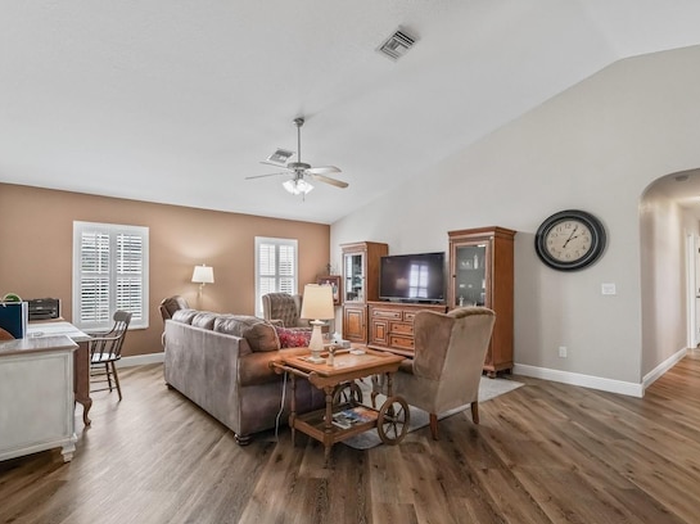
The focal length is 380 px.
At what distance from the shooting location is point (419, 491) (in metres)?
2.22

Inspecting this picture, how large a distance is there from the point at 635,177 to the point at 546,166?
3.16 feet

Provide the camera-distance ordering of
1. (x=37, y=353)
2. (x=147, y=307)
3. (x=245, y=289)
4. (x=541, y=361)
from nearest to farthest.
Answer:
(x=37, y=353)
(x=541, y=361)
(x=147, y=307)
(x=245, y=289)

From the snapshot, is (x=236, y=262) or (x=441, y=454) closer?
(x=441, y=454)

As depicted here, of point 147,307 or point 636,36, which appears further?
point 147,307

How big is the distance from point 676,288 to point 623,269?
2449 millimetres

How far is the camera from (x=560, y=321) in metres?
4.58

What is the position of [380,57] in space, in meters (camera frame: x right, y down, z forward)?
(0.28, -1.82, 3.49)

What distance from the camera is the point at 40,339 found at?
9.62 feet

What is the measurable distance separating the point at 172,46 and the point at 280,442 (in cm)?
314

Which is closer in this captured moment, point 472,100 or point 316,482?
point 316,482

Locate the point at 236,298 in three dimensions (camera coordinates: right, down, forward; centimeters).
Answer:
(-197, 65, 669)

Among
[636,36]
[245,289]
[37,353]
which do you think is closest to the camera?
[37,353]

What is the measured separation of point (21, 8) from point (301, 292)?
5.60m

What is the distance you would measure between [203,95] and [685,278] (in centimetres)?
766

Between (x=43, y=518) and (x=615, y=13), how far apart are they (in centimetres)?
552

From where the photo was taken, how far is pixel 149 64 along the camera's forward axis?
3.18 metres

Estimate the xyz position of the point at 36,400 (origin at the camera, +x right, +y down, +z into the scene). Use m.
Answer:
(-2.08, 0.92, 2.54)

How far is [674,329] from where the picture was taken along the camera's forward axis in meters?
5.53

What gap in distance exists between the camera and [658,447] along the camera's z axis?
2.77 metres

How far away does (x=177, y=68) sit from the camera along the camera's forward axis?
10.7 feet

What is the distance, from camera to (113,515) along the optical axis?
6.55 ft

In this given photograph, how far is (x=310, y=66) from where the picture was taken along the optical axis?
346 centimetres
